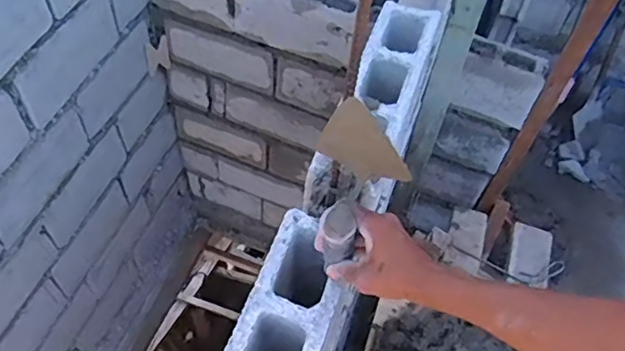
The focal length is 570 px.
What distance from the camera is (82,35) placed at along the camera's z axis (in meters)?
1.57

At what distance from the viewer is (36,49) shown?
1425mm

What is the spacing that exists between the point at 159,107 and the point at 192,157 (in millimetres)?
345

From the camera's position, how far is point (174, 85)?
2.13 metres

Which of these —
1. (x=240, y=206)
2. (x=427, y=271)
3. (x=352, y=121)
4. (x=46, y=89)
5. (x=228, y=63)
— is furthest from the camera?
(x=240, y=206)

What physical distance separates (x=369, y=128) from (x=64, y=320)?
6.164ft

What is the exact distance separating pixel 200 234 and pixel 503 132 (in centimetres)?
165.3

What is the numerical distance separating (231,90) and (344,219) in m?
1.54

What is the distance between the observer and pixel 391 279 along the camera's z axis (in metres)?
0.55

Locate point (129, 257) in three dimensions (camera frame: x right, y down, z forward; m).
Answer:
(-0.739, 0.331, 2.313)

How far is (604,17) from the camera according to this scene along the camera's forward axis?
1244 millimetres

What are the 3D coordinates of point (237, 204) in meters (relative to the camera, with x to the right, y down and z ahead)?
(-0.342, 0.131, 2.619)

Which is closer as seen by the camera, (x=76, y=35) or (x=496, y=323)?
(x=496, y=323)

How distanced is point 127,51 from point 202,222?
1.12m

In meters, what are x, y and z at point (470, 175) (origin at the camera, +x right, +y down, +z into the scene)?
(0.511, -0.001, 1.855)

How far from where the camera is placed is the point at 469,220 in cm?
155.3

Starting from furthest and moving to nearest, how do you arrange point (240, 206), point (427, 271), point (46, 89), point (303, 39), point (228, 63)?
point (240, 206) → point (228, 63) → point (303, 39) → point (46, 89) → point (427, 271)

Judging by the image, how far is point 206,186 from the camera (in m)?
2.60

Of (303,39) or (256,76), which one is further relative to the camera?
(256,76)

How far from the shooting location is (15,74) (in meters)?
1.39

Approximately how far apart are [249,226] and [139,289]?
570 millimetres

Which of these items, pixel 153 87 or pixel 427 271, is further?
pixel 153 87

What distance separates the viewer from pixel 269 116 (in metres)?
2.05
